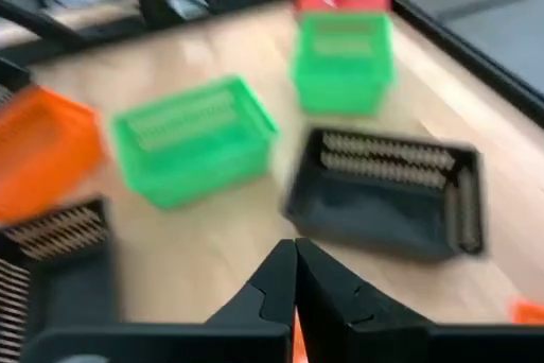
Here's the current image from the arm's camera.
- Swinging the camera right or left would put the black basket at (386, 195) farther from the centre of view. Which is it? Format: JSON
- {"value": "left"}
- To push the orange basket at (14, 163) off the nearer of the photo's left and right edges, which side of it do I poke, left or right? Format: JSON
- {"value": "right"}
